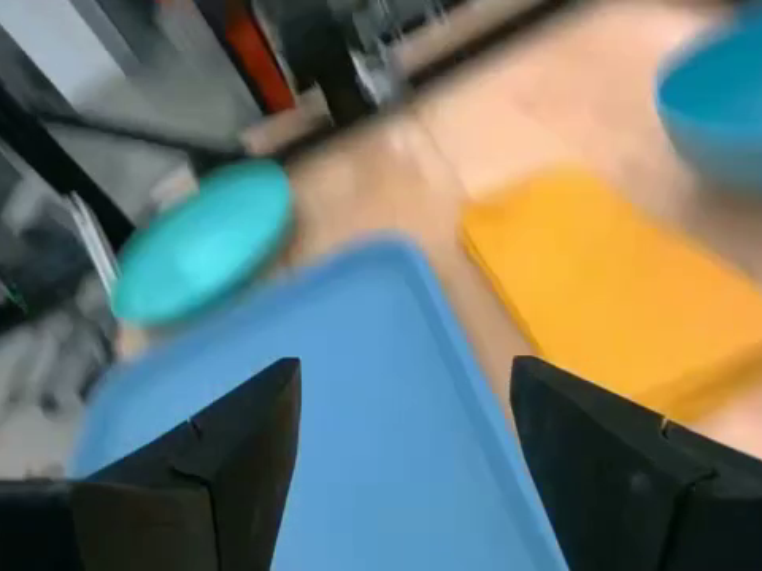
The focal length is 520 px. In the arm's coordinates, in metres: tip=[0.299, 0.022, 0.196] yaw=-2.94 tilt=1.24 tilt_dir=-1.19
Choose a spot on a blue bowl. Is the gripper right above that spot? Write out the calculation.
Blue bowl: pixel (759, 88)
Going straight down, the gripper lands: below the image
Offset right in the image ≈ 0.220 m
Offset up in the image ≈ 0.292 m
Image right, in the arm's axes = (cos(yaw), sin(yaw)) = (cos(-2.94), sin(-2.94)) = (-0.980, -0.200)
Image up, in the arm's axes = (-sin(yaw), cos(yaw)) = (0.200, -0.980)
Move = offset right · image right + offset up · image up = 0.220 · (-0.980, -0.200) + 0.292 · (0.200, -0.980) = (-0.157, -0.330) m
Goal = tip + move = (0.299, 0.022) + (-0.157, -0.330) = (0.142, -0.308) m
Length of the move = √((-0.157)² + (-0.330)²) = 0.365 m
Lined up (within 0.02 m)? 0.365 ≥ 0.02, so no
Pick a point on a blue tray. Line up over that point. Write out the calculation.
Blue tray: pixel (413, 498)
Going straight down, the gripper lands: below the image
Offset right in the image ≈ -0.075 m
Offset up in the image ≈ 0.073 m
Image right, in the arm's axes = (cos(yaw), sin(yaw)) = (cos(-2.94), sin(-2.94)) = (-0.980, -0.200)
Image up, in the arm's axes = (-sin(yaw), cos(yaw)) = (0.200, -0.980)
Move = offset right · image right + offset up · image up = -0.075 · (-0.980, -0.200) + 0.073 · (0.200, -0.980) = (0.088, -0.057) m
Goal = tip + move = (0.299, 0.022) + (0.088, -0.057) = (0.387, -0.035) m
Length of the move = √(0.088² + (-0.057)²) = 0.105 m
Lined up before moving (within 0.02 m)? 0.105 ≥ 0.02, so no
